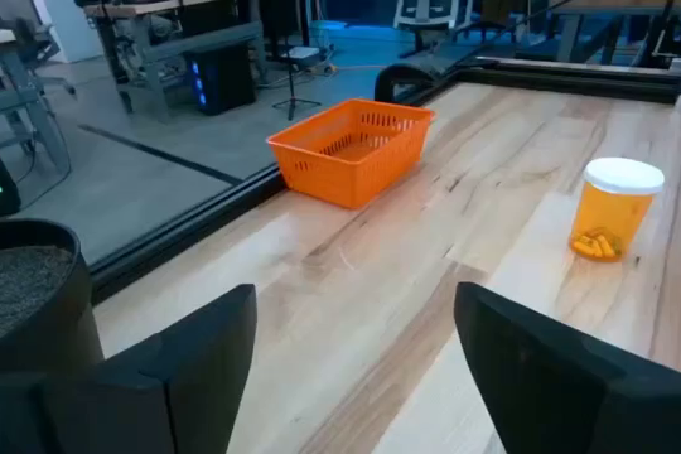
- To look directly at the pill bottle at (623,187), should a person sharing the camera's viewpoint turn left or right?
- right
- If you wanted to hide one of these under the other, which would go on top, the basket at (332,165) or the pill bottle at (623,187)?
- the basket
- If you rescaled a life-size picture of the basket at (332,165) to the real size of the pill bottle at (623,187), would it get bigger?
- no
